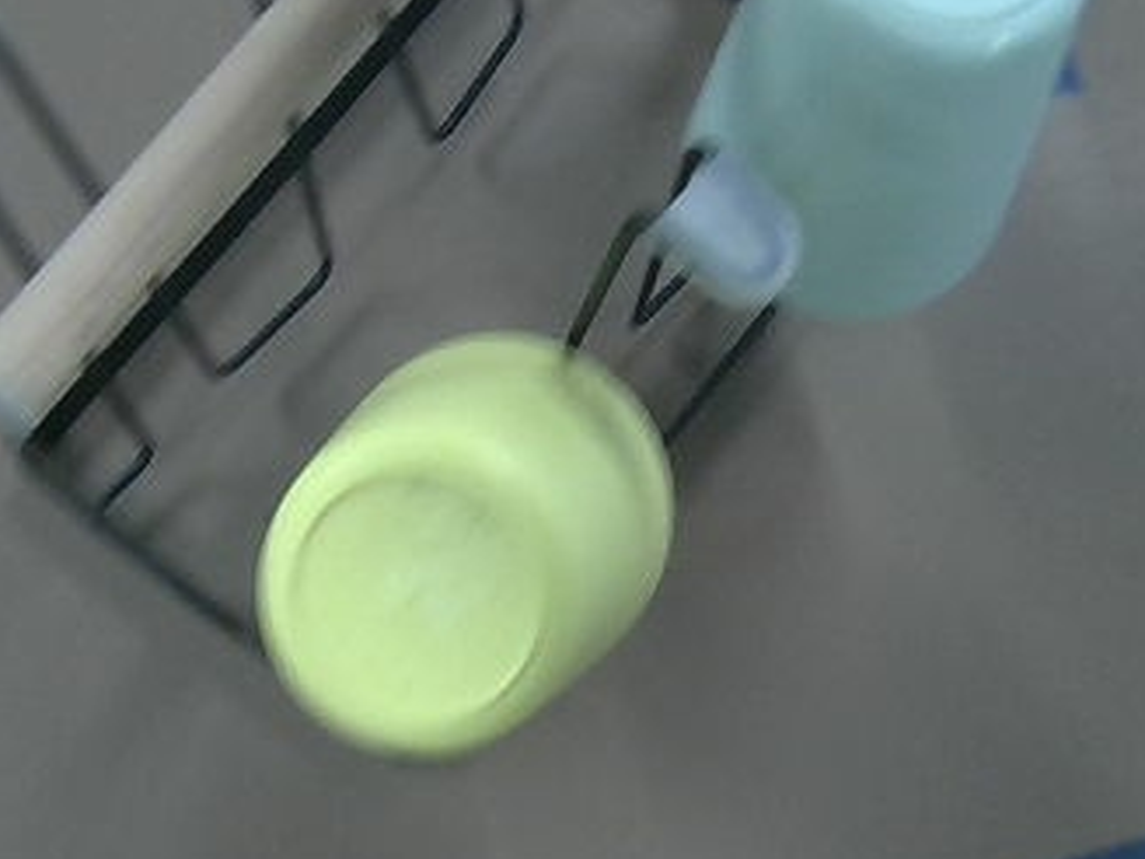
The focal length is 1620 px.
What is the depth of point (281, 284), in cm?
44.9
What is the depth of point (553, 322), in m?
0.448
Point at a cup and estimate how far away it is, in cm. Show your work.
Position in the image: (469, 542)
Opposite edges: (343, 425), (585, 667)
Apparent size = √((585 - 343)² + (667 - 425)²) = 342 px
Real size ≈ 6.4 cm
Distance = focal length × real size / apparent size = 1620 × 6.4 / 342 = 30.3 cm
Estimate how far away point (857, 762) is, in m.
0.430
